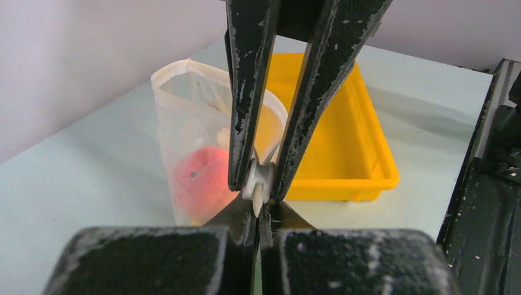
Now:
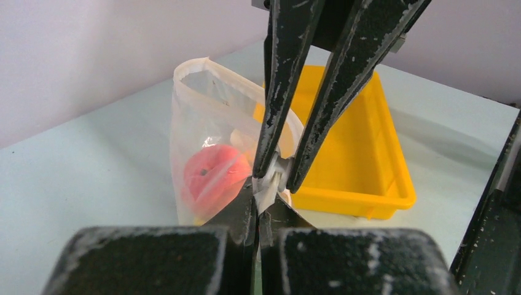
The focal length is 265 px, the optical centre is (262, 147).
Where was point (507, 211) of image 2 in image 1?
[486, 177]
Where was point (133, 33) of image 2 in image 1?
[99, 40]
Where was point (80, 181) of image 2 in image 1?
[66, 200]
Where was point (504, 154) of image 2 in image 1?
[481, 121]
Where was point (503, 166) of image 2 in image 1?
[480, 133]
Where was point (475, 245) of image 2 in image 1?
[459, 214]
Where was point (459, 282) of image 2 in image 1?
[446, 251]
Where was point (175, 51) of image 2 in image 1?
[147, 53]
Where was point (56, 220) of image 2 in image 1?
[46, 243]
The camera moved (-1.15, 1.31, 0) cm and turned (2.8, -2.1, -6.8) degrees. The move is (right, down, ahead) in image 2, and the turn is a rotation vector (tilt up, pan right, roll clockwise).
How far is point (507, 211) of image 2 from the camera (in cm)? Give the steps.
Match in image 1: (486, 177)
Lens distortion: small
With the camera's turn undone = (486, 177) rotated by (-2.8, 2.1, 6.8) degrees = (499, 219)
Disparity in x = 499 - 507 = -8 px, too small to triangulate
Depth ~ 39.8 cm
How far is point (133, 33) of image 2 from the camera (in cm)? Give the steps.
Match in image 1: (99, 40)
Lens distortion: small
With the camera's turn undone = (99, 40) rotated by (-2.8, 2.1, 6.8) degrees = (127, 40)
Disparity in y = 40 - 33 = 7 px, too small to triangulate
Depth ~ 60.5 cm
